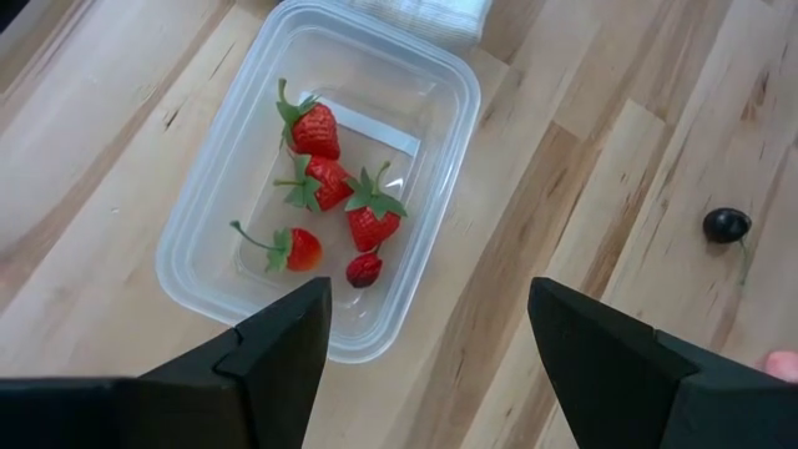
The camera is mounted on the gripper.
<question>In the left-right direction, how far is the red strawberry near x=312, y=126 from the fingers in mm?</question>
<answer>Best guess: 61 millimetres to the left.</answer>
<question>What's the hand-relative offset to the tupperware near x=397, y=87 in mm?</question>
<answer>Estimate: 14 millimetres to the left, 51 millimetres up and 192 millimetres forward.</answer>
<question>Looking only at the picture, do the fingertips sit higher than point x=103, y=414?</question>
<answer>Yes.</answer>
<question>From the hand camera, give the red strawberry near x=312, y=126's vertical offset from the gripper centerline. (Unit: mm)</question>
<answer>About 31 millimetres up.</answer>
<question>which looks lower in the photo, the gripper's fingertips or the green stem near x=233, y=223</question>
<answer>In the photo, the gripper's fingertips appear lower than the green stem near x=233, y=223.</answer>
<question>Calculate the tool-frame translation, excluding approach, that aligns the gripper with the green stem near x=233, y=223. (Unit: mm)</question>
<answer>In the gripper's frame, pointing the fingers straight at the green stem near x=233, y=223 calls for a shift of 111 millimetres to the left and 25 millimetres down.</answer>
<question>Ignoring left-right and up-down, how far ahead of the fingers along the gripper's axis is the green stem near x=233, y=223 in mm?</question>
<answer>I'd say 131 millimetres.</answer>
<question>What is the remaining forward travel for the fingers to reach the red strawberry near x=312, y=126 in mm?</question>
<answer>137 millimetres forward.</answer>
